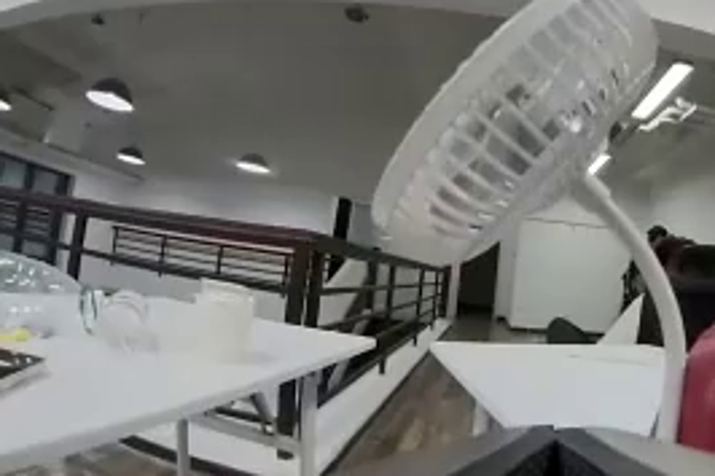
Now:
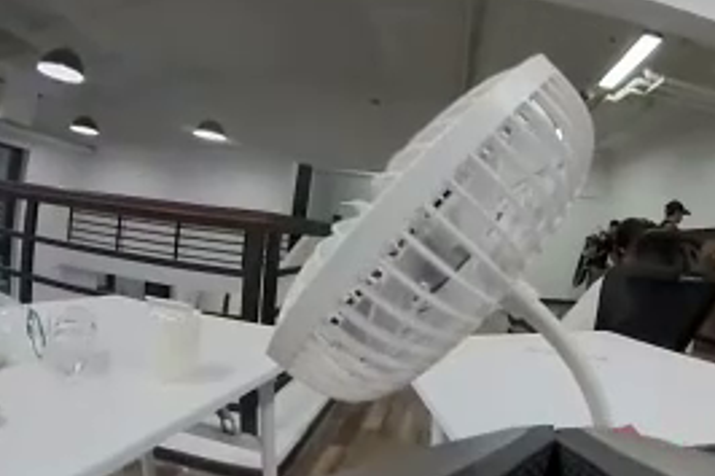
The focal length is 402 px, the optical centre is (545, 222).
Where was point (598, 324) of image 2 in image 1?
[639, 337]
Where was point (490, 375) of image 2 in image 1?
[535, 374]
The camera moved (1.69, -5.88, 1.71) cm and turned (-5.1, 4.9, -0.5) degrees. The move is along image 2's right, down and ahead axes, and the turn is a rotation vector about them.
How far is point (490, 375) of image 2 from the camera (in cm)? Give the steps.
Match in image 1: (535, 374)
Lens distortion: small
Without the rotation = (535, 374) rotated by (5.1, -4.9, 0.5) degrees = (500, 335)
Parallax in y = 335 − 375 = -40 px
Pixels from centre = 335 − 222 = 113 px
Depth = (focal length × move down − pixels from centre × move ahead) / parallax = (402 × (-5.88) − 113 × 1.71) / (-40) = (-2363.76 − 193.23) / (-40) = -2556.99 / (-40) = 63.9 cm
